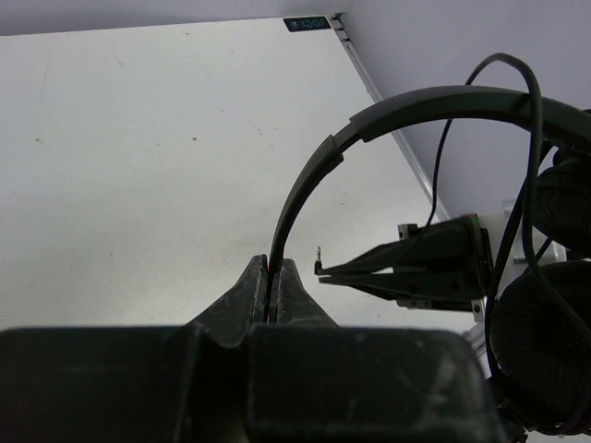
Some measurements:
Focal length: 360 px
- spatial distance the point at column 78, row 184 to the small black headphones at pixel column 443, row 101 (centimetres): 49.9
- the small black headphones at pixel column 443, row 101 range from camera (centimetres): 10.2
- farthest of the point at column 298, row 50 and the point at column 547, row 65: point at column 298, row 50
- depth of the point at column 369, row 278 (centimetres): 30.0
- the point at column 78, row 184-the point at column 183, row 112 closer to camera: point at column 78, row 184
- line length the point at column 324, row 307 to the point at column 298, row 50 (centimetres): 49.6
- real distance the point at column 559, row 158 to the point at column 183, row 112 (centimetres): 53.6
